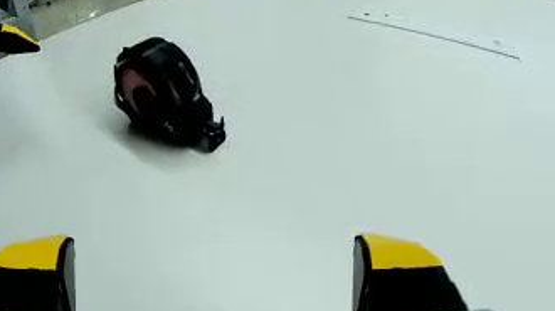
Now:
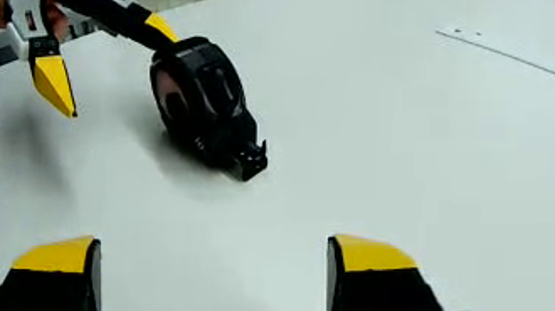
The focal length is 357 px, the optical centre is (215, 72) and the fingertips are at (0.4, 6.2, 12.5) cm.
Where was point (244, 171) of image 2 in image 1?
[209, 144]
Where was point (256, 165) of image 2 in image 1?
[217, 138]
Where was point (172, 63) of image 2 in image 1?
[139, 61]
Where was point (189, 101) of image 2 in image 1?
[157, 92]
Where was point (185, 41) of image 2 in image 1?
[146, 41]
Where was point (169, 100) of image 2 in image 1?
[135, 93]
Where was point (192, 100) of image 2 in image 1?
[160, 90]
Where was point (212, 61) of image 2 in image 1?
[173, 56]
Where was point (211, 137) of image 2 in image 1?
[178, 119]
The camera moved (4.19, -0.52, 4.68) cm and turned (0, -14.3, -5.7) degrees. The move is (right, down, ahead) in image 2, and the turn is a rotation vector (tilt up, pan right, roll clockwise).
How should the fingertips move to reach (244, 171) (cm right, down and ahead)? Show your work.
In image 1: (209, 144)
Lens distortion: small
Without the rotation = (209, 144) rotated by (0, 14.3, 5.7) degrees = (292, 149)
Parallax in x = 292 - 244 = 48 px
Pixels from centre = 292 - 215 = 77 px
Depth = (focal length · move right - pixels from centre · move ahead) / parallax = (357 · 4.19 - 77 · 4.68) / 48 = (1495.83 - 360.36) / 48 = 1135.47 / 48 = 23.7 cm
Right of the camera ≈ 2.0 cm
Down from the camera ≈ 6.8 cm
Offset = (right, down, depth) - fingertips = (2.0, 6.8, 23.7) - (0.4, 6.2, 12.5) = (1.6, 0.6, 11.2) cm
Between the fingers? no
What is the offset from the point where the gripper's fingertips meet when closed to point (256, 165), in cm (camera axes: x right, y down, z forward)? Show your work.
In image 1: (217, 138)
Lens distortion: small
Without the rotation = (217, 138) rotated by (0, 14.3, 5.7) degrees = (301, 144)
Parallax in x = 301 - 256 = 45 px
Pixels from centre = 301 - 215 = 86 px
Depth = (focal length · move right - pixels from centre · move ahead) / parallax = (357 · 4.19 - 86 · 4.68) / 45 = (1495.83 - 402.48) / 45 = 1093.35 / 45 = 24.3 cm
Right of the camera ≈ 2.9 cm
Down from the camera ≈ 6.5 cm
Offset = (right, down, depth) - fingertips = (2.9, 6.5, 24.3) - (0.4, 6.2, 12.5) = (2.5, 0.3, 11.8) cm
Between the fingers? no
